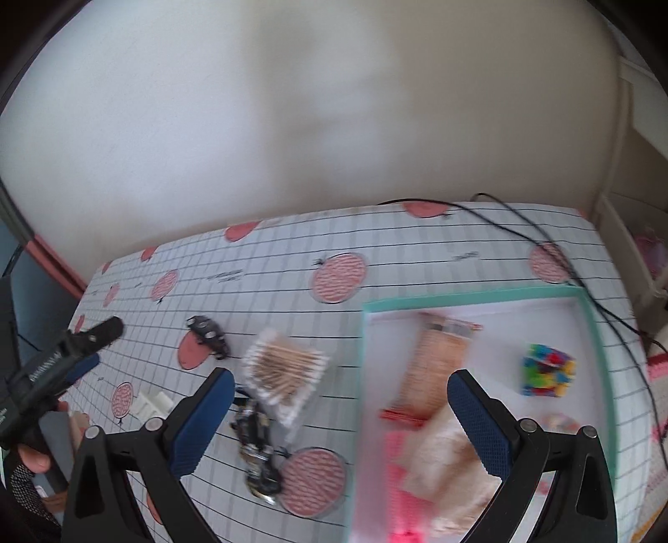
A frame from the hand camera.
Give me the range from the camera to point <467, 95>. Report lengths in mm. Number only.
232

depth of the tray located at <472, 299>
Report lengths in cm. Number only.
20.4

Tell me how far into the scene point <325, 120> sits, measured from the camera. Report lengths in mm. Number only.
305

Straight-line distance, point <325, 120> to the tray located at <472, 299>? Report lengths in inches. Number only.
11.9

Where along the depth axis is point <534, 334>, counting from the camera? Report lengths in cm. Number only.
18.6

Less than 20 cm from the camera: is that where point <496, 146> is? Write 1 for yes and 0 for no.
0

